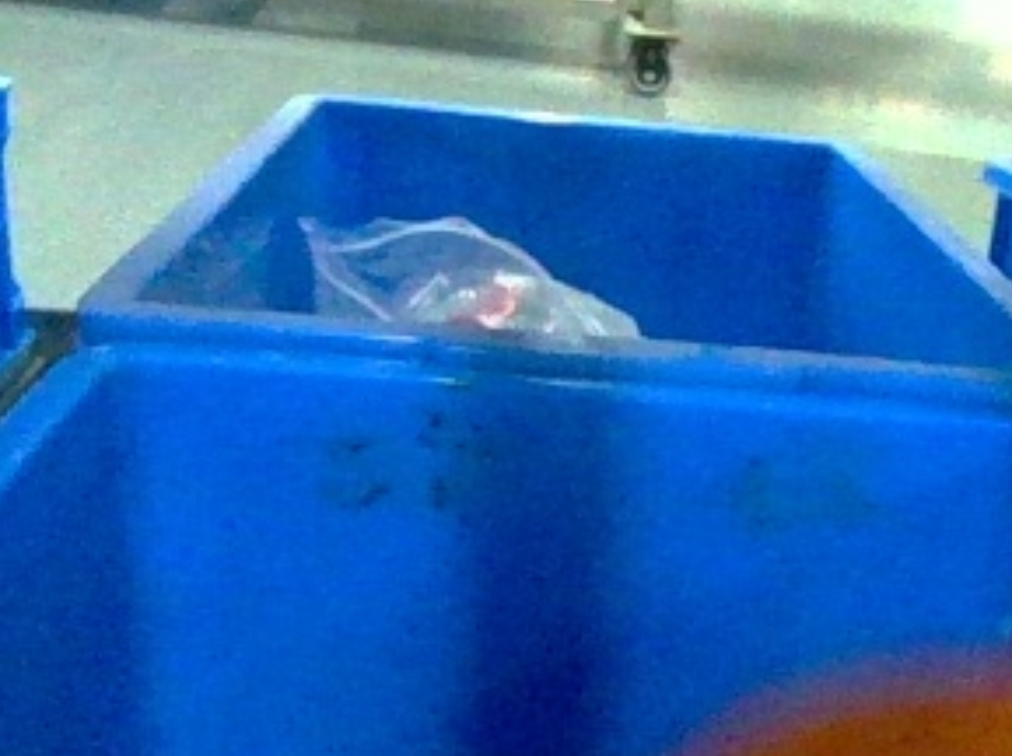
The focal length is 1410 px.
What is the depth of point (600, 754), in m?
0.500
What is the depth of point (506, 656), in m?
0.480
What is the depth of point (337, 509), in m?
0.452
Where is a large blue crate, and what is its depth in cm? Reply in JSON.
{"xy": [775, 267], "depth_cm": 92.0}
